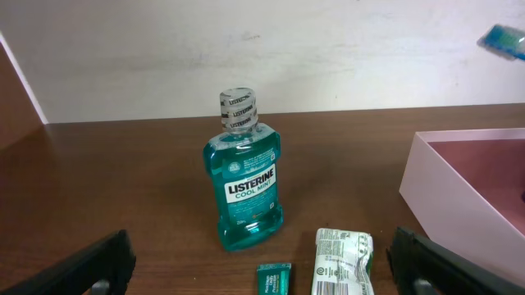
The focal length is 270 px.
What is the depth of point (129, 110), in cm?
62.3
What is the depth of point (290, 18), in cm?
52.2
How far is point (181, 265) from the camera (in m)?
0.283
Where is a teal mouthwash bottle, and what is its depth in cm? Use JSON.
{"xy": [241, 152], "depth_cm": 23.8}
